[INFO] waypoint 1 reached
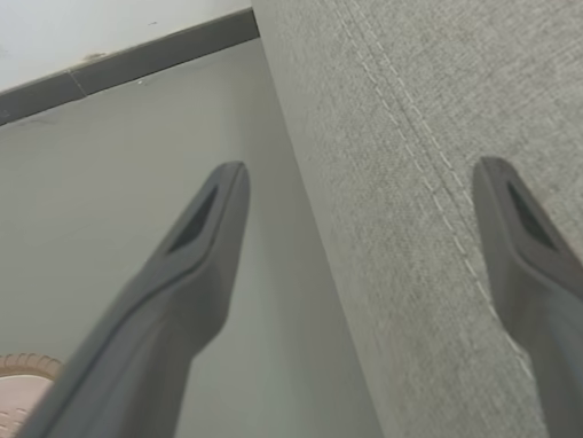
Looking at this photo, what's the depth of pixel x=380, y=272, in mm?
175mm
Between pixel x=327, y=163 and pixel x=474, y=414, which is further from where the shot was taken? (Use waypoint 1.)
pixel x=327, y=163
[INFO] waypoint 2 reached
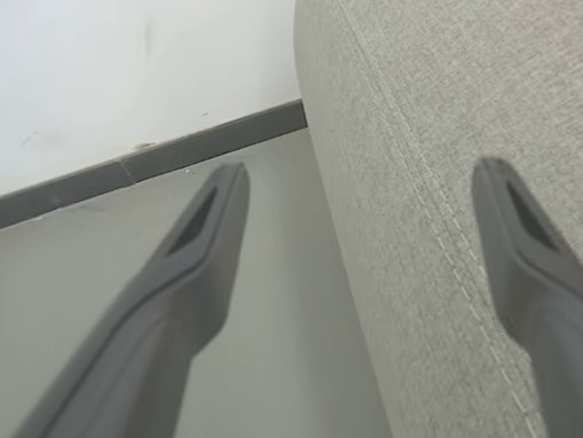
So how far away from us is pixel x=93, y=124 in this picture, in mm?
721mm
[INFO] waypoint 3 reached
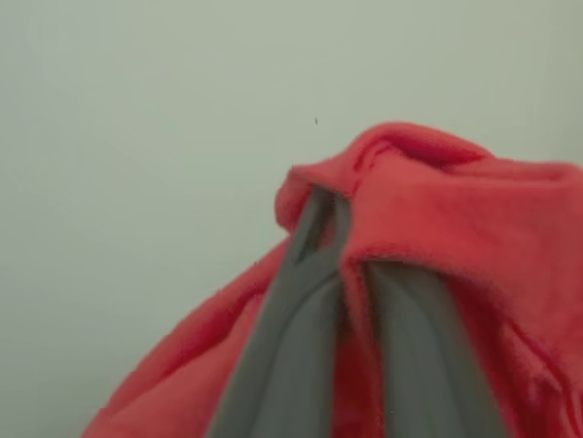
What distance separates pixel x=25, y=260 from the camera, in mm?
641mm
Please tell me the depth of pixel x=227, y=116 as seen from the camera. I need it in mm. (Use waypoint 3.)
666mm
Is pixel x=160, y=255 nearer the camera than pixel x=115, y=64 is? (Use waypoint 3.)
no
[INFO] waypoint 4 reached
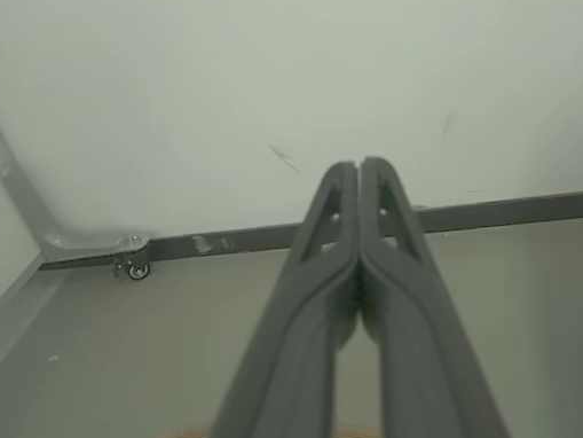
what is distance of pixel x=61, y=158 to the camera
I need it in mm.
993mm
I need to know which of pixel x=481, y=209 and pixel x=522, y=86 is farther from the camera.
pixel x=481, y=209
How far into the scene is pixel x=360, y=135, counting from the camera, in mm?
841mm
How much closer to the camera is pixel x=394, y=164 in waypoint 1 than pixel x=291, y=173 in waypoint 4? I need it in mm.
742mm
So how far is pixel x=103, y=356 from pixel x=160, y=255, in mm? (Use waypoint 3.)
143mm
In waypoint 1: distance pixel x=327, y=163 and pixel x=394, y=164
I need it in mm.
48mm
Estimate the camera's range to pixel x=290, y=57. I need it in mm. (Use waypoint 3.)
667mm
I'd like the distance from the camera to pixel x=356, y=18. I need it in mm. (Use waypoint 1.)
194mm
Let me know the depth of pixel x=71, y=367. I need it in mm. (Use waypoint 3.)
714mm
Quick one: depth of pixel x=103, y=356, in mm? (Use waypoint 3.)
726mm
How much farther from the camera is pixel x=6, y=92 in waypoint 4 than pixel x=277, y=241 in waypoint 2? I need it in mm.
285mm
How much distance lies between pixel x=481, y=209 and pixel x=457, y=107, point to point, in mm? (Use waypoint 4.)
178mm
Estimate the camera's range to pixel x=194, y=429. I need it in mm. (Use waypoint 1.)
483mm
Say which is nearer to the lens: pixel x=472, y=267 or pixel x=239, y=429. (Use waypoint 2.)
pixel x=472, y=267
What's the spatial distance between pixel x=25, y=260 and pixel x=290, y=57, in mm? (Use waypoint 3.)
371mm
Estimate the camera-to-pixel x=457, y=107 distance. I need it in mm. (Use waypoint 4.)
778mm
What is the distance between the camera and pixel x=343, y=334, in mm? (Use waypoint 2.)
554mm
